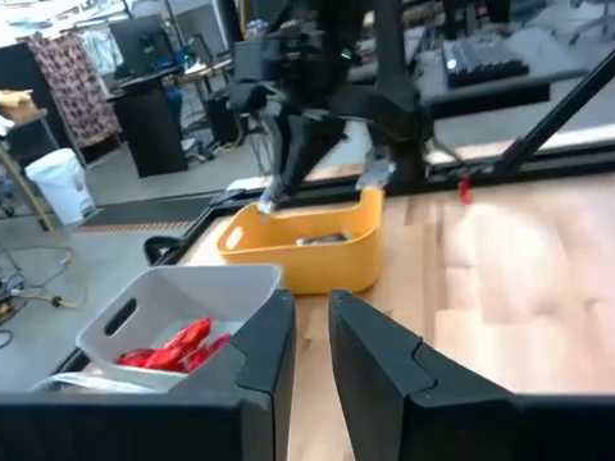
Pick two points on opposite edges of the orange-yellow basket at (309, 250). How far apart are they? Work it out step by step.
Real size ≈ 20.6 cm
Edges: (217, 248), (382, 238)
Size in pixels = √((382 - 217)² + (248 - 238)²) = 165 px
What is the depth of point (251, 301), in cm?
47.5
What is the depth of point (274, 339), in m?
0.076
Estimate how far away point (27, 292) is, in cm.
287.5
